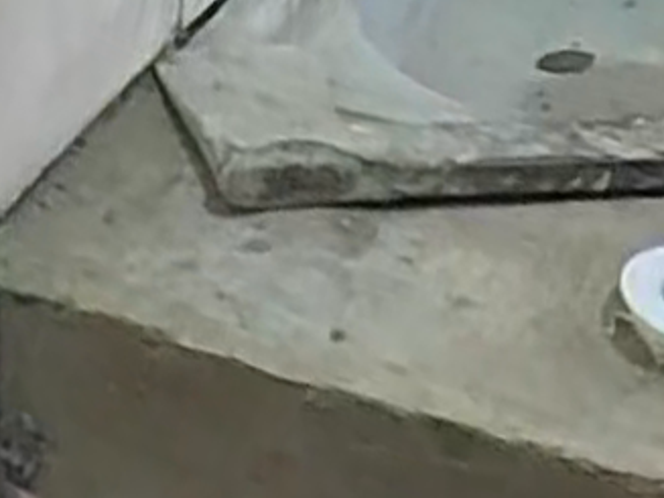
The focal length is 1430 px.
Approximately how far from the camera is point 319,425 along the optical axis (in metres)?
0.45

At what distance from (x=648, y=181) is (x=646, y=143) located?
0.02 metres

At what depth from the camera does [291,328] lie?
0.46m

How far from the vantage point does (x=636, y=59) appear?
0.90 m

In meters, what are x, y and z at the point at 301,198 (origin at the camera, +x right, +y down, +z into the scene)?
(-0.011, -0.018, 0.512)

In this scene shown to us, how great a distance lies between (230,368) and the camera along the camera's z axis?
0.45 meters

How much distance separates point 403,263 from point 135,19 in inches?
5.95

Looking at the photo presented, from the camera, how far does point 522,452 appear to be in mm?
428

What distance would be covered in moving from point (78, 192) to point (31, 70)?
50 mm

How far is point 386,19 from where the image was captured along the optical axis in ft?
2.73

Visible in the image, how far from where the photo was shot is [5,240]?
1.586ft

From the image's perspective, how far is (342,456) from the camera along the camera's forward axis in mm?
452

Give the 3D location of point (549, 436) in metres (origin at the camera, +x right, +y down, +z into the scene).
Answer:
(0.065, 0.056, 0.429)

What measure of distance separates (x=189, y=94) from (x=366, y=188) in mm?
87

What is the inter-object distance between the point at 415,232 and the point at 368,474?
0.10 meters

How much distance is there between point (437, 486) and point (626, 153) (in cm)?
15.7

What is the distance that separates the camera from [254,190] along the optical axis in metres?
0.50

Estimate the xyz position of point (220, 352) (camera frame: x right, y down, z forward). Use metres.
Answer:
(-0.035, 0.032, 0.451)
